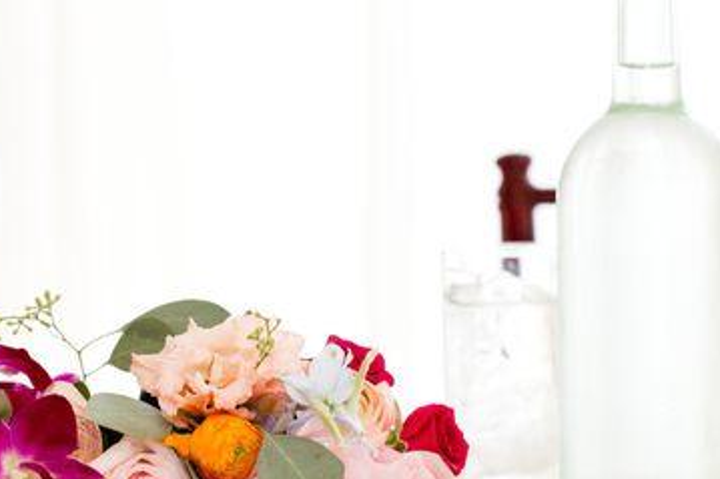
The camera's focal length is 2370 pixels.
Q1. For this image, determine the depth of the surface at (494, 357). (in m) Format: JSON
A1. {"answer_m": 1.323}

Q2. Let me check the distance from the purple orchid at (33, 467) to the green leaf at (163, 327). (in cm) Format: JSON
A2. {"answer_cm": 12.8}

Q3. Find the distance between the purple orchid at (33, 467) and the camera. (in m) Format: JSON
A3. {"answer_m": 0.990}

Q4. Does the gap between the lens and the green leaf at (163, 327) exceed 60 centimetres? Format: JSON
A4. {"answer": true}

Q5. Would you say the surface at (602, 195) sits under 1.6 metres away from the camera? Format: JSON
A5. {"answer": true}

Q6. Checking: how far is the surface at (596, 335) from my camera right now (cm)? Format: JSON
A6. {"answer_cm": 99.3}

